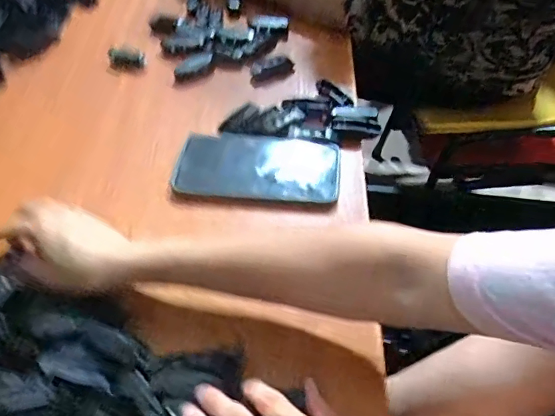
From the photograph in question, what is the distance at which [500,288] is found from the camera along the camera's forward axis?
0.873ft

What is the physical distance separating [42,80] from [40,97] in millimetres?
32

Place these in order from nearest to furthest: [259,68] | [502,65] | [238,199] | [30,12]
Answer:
[238,199] → [259,68] → [30,12] → [502,65]

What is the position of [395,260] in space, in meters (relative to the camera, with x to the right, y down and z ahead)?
(0.078, 0.035, 0.321)

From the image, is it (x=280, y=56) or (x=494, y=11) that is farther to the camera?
(x=494, y=11)

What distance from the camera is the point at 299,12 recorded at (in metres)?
0.661

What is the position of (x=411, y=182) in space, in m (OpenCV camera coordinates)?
(0.360, -0.068, 1.286)

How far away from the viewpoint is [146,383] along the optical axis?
36.2 cm

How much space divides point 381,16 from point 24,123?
0.448 m

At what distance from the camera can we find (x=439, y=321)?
310mm

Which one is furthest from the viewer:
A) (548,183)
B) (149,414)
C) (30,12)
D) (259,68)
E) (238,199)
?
(548,183)

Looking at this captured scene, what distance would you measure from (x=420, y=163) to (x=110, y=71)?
2.937ft

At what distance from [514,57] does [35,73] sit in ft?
2.204

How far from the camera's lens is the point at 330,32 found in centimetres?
63.8

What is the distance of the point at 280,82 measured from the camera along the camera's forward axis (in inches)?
23.11

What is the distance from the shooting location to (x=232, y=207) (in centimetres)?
48.1

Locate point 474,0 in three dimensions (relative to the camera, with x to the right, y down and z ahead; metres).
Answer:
(0.266, -0.279, 0.638)

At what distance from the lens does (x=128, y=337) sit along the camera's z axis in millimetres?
384

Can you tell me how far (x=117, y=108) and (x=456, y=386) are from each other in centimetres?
47.3

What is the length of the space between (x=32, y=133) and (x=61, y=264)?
0.259m

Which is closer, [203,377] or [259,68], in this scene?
[203,377]

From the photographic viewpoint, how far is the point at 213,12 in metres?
0.631

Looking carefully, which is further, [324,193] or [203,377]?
[324,193]
